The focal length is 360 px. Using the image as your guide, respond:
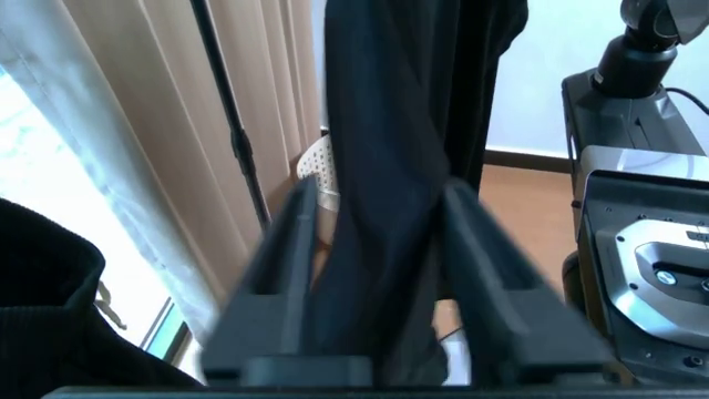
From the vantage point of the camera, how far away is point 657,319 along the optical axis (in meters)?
0.338

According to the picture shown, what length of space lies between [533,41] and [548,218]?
730 mm

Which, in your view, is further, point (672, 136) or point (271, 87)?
point (271, 87)

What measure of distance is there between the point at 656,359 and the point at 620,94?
0.400 metres

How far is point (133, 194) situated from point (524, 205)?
1520mm

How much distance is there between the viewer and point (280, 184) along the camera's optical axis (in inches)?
52.02

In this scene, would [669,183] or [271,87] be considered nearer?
[669,183]

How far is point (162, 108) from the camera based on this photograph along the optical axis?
691mm

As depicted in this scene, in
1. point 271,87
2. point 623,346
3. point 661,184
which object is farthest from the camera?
point 271,87

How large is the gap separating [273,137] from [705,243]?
1054 mm

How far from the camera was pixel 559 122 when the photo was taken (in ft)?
5.188

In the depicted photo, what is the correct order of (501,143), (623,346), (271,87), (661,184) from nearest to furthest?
(623,346) < (661,184) < (271,87) < (501,143)

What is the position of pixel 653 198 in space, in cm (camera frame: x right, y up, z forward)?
(37.6, 0.2, 44.5)

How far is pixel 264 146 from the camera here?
1.148 meters

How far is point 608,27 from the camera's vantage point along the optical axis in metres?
1.301

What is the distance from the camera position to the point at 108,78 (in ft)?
1.901

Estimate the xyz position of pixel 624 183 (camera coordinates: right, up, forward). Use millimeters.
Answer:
(350, 22, 459)

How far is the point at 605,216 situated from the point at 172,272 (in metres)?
0.872

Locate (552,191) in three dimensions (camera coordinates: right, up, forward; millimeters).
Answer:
(931, 43, 1664)

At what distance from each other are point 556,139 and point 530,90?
28.8cm

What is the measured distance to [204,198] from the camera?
2.946 feet

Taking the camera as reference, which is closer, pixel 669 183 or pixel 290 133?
pixel 669 183

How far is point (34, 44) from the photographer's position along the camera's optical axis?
46.3cm
